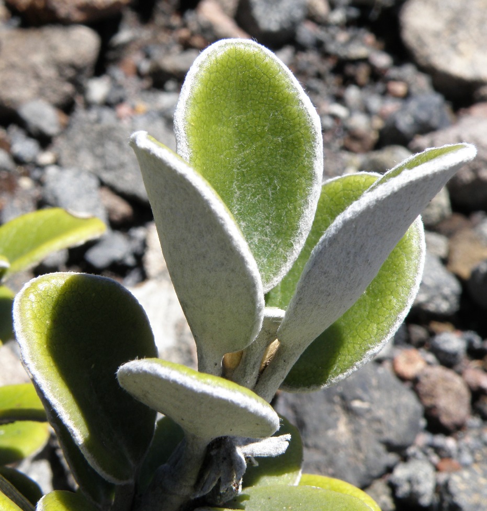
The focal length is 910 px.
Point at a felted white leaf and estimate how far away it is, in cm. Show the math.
Position in the image: (201, 255)
Endpoints: (143, 131), (239, 349)
Size in pixels = √((239 - 143)² + (349 - 131)²) = 238 px
Physical size ≈ 3.3 cm
Depth = focal length · physical size / size in pixels = 910 · 3.3 / 238 = 12.6 cm
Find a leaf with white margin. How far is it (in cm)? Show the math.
Position in the image: (358, 252)
Endpoints: (257, 392), (458, 143)
Size in pixels = √((458 - 257)² + (392 - 143)²) = 320 px
Physical size ≈ 4.4 cm
Depth = focal length · physical size / size in pixels = 910 · 4.4 / 320 = 12.5 cm
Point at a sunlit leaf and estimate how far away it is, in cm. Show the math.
Position in the image: (253, 146)
Endpoints: (220, 41), (289, 267)
Size in pixels = √((289 - 220)² + (267 - 41)²) = 236 px
Physical size ≈ 3.7 cm
Depth = focal length · physical size / size in pixels = 910 · 3.7 / 236 = 14.3 cm
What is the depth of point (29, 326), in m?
0.137
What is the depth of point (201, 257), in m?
0.126
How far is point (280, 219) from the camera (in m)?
0.145
